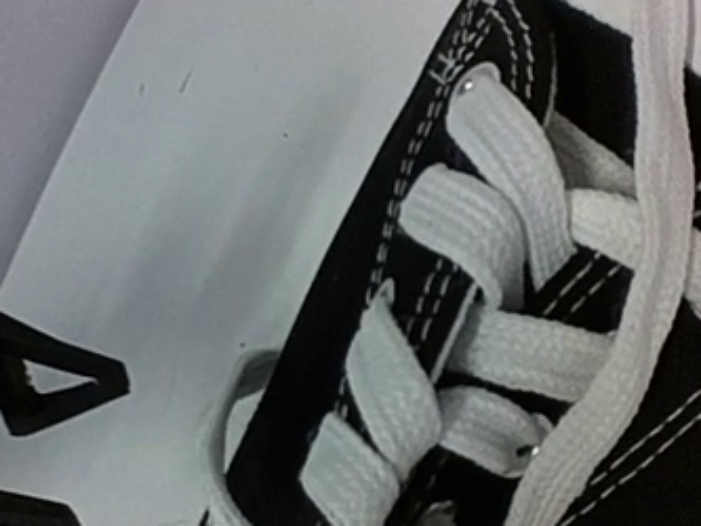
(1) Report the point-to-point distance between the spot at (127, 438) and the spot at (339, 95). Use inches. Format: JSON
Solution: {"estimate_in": 10.8}
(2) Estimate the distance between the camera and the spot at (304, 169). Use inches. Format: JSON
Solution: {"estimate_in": 18.6}
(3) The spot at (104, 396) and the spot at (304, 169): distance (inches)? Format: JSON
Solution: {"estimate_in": 8.4}
